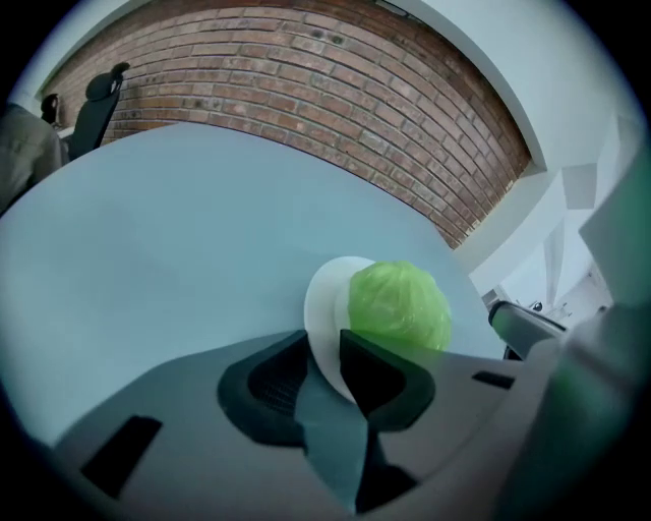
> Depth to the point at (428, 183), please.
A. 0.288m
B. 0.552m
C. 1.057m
B
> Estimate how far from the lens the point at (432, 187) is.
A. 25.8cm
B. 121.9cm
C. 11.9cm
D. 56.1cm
D
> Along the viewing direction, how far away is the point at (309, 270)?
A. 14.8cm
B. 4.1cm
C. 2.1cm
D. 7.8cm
A
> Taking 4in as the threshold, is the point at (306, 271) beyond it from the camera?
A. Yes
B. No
A
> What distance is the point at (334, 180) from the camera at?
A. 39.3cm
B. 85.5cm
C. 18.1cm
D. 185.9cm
A
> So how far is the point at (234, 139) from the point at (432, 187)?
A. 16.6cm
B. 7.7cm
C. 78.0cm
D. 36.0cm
C
